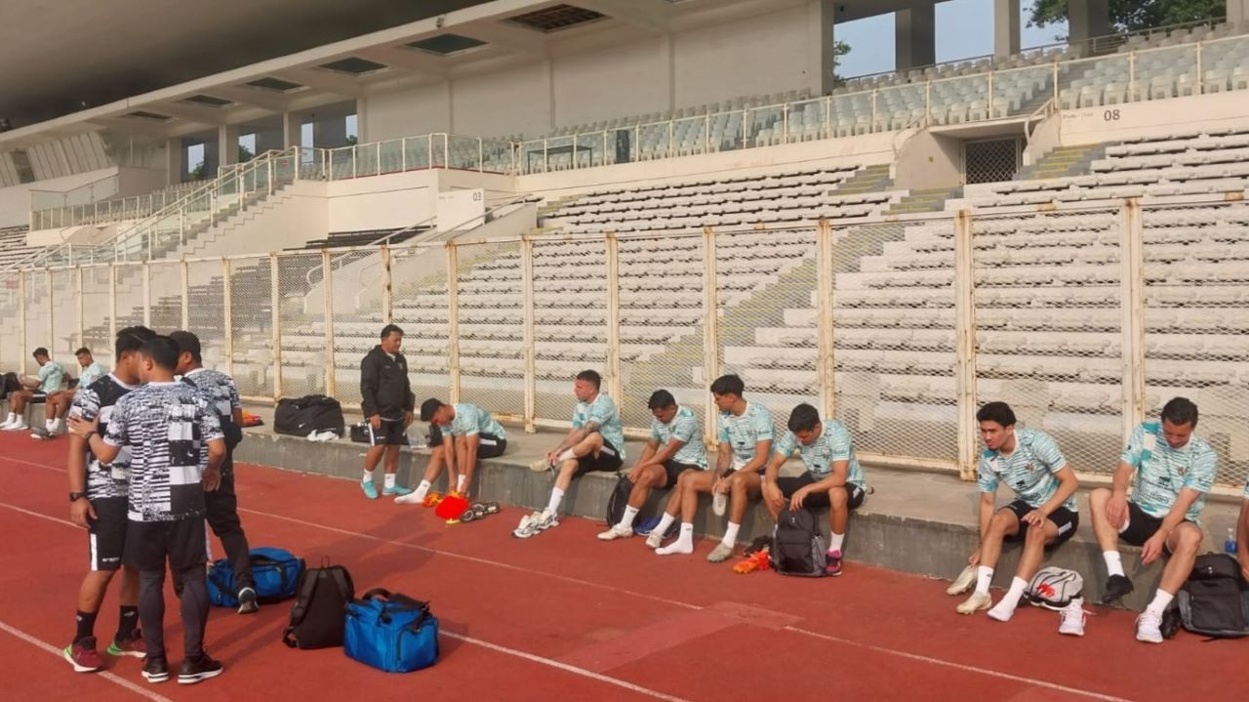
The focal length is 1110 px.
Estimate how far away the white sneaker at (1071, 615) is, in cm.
627.3
